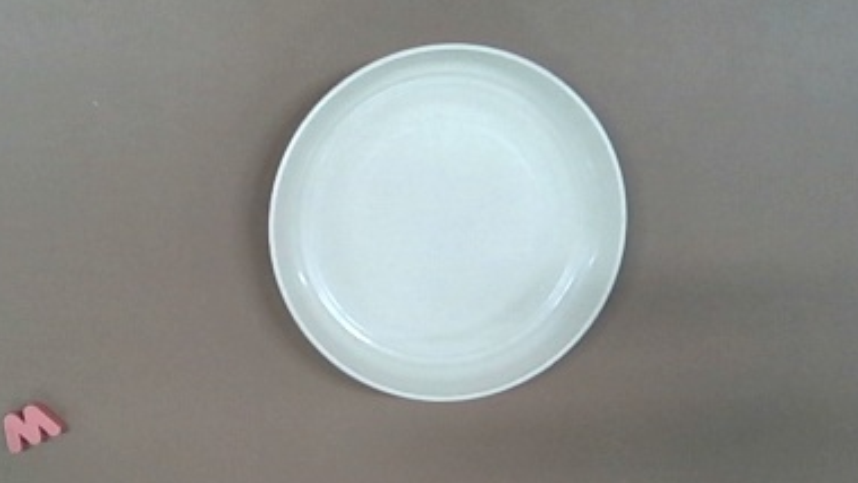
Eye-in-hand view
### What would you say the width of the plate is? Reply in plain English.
I'd estimate 19.7 cm.

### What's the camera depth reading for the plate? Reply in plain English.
49.9 cm from the camera.

